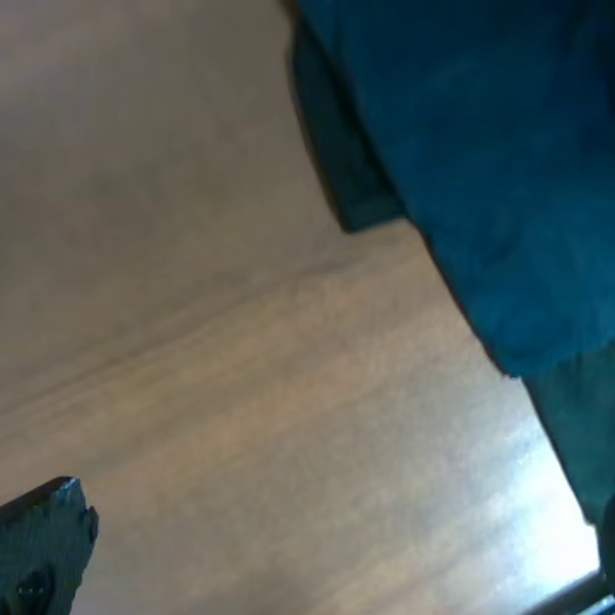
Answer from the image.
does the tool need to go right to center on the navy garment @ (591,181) yes
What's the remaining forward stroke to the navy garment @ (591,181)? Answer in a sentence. The along-axis distance from the fingertips to the navy garment @ (591,181) works out to 38.5 cm.
